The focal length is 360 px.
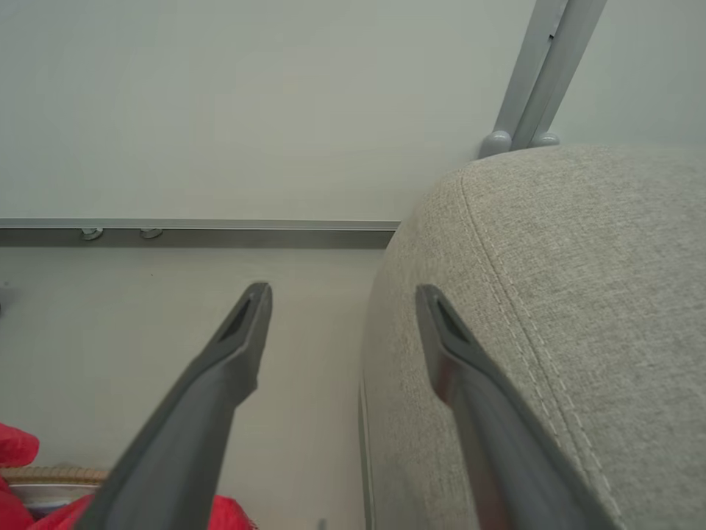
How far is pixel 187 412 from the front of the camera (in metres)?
0.066

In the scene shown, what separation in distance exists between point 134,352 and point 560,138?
2.179 feet

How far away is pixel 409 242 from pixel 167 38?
37.7 centimetres

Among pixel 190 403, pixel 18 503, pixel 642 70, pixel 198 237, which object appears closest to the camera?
pixel 190 403

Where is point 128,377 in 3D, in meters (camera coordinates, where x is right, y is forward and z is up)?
(-0.296, 0.453, -0.148)

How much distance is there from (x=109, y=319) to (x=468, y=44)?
0.612 meters

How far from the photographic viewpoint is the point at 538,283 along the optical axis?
0.163m

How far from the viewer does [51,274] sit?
0.565m

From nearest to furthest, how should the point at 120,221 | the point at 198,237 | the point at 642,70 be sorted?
the point at 642,70 < the point at 120,221 < the point at 198,237

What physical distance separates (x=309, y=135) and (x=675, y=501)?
481 mm

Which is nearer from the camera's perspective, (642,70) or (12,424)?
(12,424)

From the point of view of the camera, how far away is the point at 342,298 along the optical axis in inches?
22.57

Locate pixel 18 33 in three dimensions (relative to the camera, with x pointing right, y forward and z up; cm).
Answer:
(-38.0, 36.6, 26.5)

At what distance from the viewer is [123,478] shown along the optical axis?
0.053m

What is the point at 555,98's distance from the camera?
1.569ft

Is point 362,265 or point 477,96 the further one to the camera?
point 362,265

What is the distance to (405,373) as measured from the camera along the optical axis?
0.670 feet

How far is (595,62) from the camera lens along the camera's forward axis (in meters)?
0.449

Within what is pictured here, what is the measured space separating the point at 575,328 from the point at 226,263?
1.833 feet

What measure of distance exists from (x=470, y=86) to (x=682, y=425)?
1.465 ft

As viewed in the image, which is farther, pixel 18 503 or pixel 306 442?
pixel 306 442

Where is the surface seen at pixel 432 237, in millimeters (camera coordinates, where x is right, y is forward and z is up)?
(49, 226, 17)

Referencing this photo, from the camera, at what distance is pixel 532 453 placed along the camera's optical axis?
0.205 feet
